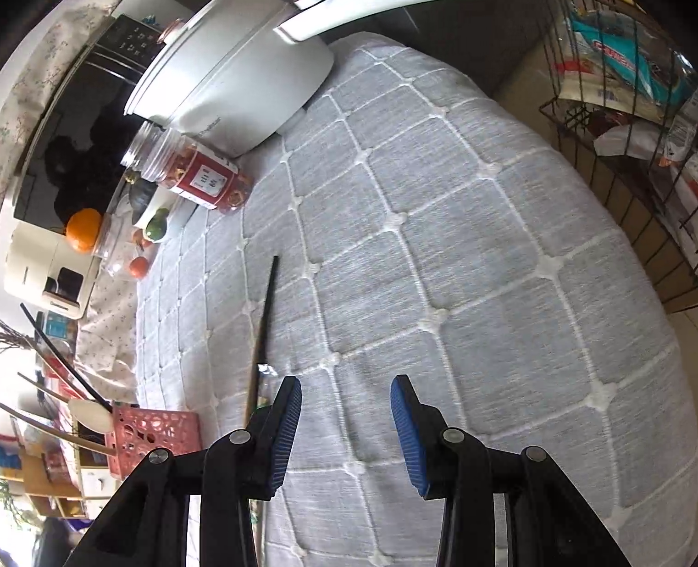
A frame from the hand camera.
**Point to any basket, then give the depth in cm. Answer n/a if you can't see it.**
[155, 431], 19.8cm

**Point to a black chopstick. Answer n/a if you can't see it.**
[268, 310]

